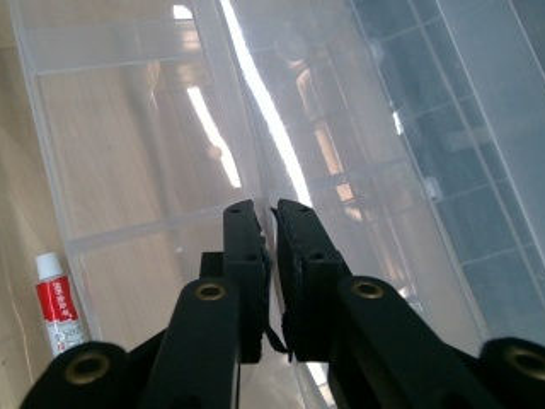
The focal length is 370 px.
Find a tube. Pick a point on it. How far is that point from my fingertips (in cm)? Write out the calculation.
Where the fingertips would meet: pixel (263, 226), depth ≈ 11.2 cm
Tube: pixel (60, 302), depth ≈ 23.7 cm
Ahead = object depth - fingertip depth = 23.7 - 11.2 = 12.5 cm
Right of the fingertips ≈ -12.0 cm
Down from the fingertips ≈ 5.6 cm
Distance = √(ahead² + right² + down²) = √(12.5² + (-12.0)² + 5.6²) = 18.2 cm
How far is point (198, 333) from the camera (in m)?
0.06
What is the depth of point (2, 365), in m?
0.24
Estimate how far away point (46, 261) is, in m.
0.24
